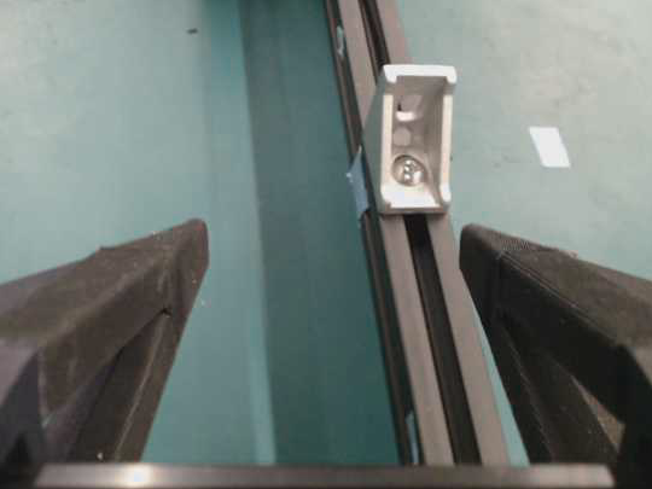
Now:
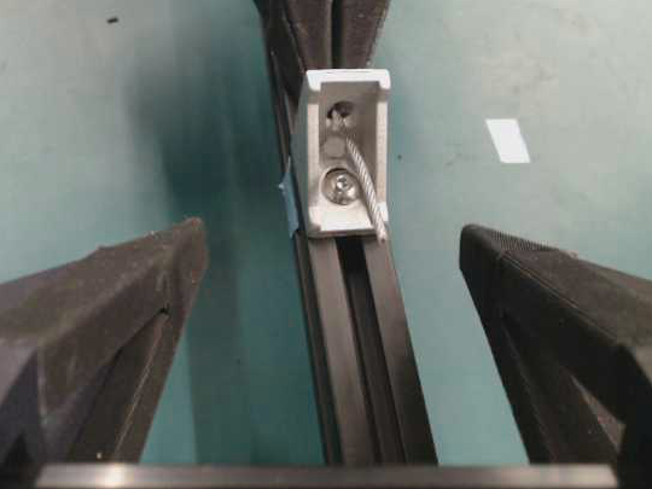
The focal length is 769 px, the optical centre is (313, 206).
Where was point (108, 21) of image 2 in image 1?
[188, 31]
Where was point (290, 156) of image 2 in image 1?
[361, 146]
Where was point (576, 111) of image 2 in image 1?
[611, 123]
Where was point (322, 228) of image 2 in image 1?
[392, 205]
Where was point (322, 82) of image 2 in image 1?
[398, 75]
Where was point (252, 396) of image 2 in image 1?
[322, 360]
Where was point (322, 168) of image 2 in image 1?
[392, 154]
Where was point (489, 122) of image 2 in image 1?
[532, 130]
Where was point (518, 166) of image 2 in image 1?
[558, 169]
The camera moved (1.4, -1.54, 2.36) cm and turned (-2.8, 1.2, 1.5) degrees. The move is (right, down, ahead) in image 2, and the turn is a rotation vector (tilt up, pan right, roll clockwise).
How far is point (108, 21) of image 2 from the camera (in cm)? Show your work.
Match in image 1: (188, 31)
Lens distortion: small
Corrected for the turn = (188, 31) rotated by (2.8, -1.2, -1.5) degrees = (165, -6)
Shift in x = 165 - 108 = 57 px
Pixels from centre = 165 - 313 = -148 px
Depth = (focal length * move right - pixels from centre * move ahead) / shift = (769 * 1.4 - (-148) * 2.36) / 57 = (1076.6 - (-349.28)) / 57 = 1425.88 / 57 = 25.0 cm
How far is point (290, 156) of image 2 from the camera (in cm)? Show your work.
Match in image 1: (361, 146)
Lens distortion: small
Corrected for the turn = (361, 146) rotated by (2.8, -1.2, -1.5) degrees = (343, 107)
Shift in x = 343 - 290 = 53 px
Pixels from centre = 343 - 313 = 30 px
Depth = (focal length * move right - pixels from centre * move ahead) / shift = (769 * 1.4 - 30 * 2.36) / 53 = (1076.6 - 70.8) / 53 = 1005.8 / 53 = 19.0 cm
